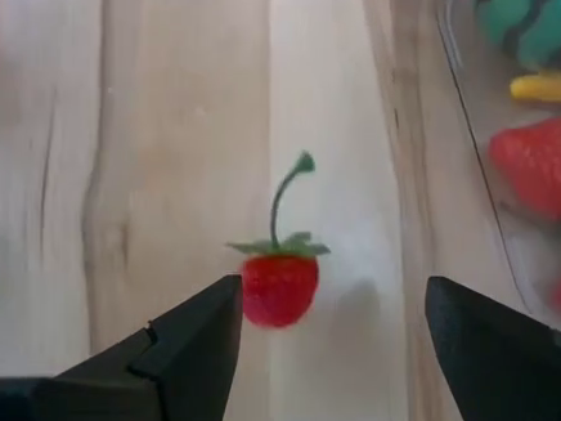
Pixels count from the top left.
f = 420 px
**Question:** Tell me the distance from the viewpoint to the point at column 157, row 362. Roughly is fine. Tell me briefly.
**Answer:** 6 centimeters or so.

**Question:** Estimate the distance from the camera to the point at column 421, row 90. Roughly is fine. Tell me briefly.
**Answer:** Roughly 15 centimeters.

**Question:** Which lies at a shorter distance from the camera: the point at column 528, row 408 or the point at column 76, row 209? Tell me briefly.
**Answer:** the point at column 528, row 408

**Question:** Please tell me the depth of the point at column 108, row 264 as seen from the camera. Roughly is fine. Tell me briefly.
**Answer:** About 13 centimeters.

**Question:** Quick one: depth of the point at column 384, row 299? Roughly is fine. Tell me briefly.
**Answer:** Estimated at 13 centimeters.

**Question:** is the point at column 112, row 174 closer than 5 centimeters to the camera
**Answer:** no

